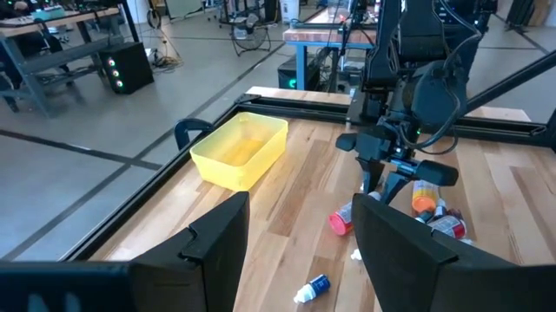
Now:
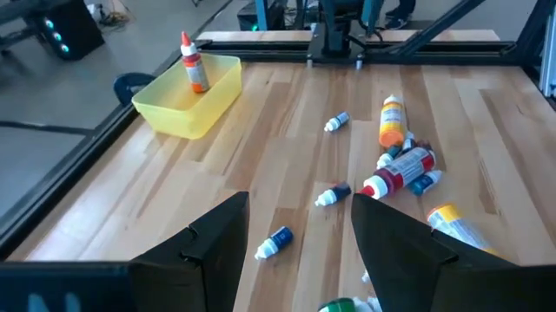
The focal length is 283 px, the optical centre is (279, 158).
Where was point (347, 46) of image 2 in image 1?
[383, 113]
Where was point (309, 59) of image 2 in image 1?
[348, 122]
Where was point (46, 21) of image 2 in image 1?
[110, 60]
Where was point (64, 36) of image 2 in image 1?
[121, 74]
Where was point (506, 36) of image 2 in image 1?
[536, 118]
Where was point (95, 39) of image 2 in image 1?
[147, 78]
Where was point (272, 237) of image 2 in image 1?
[311, 283]
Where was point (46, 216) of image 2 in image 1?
[110, 237]
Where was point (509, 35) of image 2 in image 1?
[538, 117]
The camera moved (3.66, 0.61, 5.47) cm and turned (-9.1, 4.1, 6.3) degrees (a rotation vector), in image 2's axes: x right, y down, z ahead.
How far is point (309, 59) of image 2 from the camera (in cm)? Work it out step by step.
Same point in image 1: (348, 122)
Lens distortion: small
With the camera's turn undone = (348, 122) rotated by (9.1, -4.1, -6.3) degrees = (322, 69)
Parallax in x = 322 - 309 = 13 px
Pixels from centre = 322 - 279 = 43 px
Depth = (focal length * move right - pixels from centre * move ahead) / parallax = (283 * 3.66 - 43 * 5.47) / 13 = (1035.78 - 235.21) / 13 = 800.57 / 13 = 61.6 cm
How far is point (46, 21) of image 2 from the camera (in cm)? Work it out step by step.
Same point in image 1: (110, 60)
Lens distortion: small
With the camera's turn undone = (110, 60) rotated by (9.1, -4.1, -6.3) degrees = (54, 23)
Parallax in x = 54 - 46 = 8 px, too small to triangulate
Estimated depth ≈ 267.9 cm
